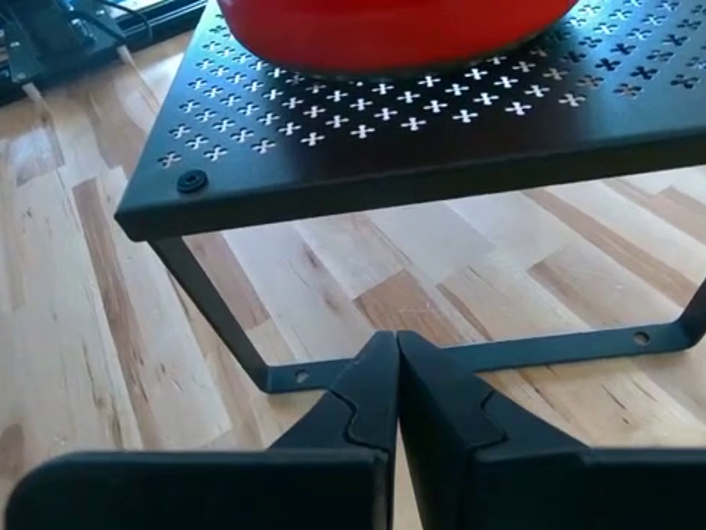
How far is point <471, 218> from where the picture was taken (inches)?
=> 11.9 inches
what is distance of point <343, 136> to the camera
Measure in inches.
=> 5.9 inches
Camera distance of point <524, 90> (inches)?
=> 5.8 inches
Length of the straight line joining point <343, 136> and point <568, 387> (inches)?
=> 6.3 inches
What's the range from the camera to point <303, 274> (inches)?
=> 11.6 inches
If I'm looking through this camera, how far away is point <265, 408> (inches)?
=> 9.5 inches
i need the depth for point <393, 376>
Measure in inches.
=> 3.1 inches
